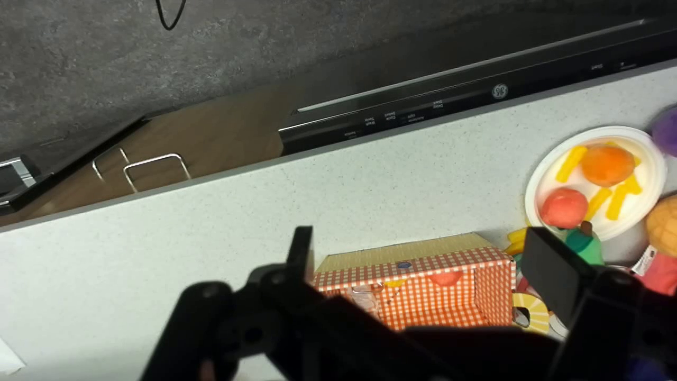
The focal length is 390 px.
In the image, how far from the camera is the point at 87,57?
52.73 inches

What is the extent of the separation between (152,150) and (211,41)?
61.7 cm

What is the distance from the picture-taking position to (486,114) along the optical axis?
488 mm

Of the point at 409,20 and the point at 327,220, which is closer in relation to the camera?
the point at 327,220

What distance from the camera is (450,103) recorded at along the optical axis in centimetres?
54.8

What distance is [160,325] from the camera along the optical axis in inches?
26.48

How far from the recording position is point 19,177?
32.66 inches

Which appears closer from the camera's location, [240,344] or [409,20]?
[240,344]

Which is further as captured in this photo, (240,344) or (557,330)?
(557,330)

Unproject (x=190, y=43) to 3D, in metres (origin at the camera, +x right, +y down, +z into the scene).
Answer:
(-0.506, -0.500, 1.313)

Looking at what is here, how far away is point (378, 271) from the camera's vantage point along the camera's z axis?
1.661ft

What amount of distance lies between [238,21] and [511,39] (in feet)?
3.093

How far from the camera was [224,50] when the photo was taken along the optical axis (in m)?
1.319

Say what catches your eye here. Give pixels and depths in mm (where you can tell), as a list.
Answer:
- basket (402, 256): 540 mm
- countertop (185, 275): 620 mm
- reddish toy (446, 277)

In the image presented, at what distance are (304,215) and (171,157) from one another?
0.308 m

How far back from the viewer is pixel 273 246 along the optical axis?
1.937 feet

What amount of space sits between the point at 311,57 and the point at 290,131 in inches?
32.68

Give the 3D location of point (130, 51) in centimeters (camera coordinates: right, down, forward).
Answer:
(-71.6, -48.0, 132.7)
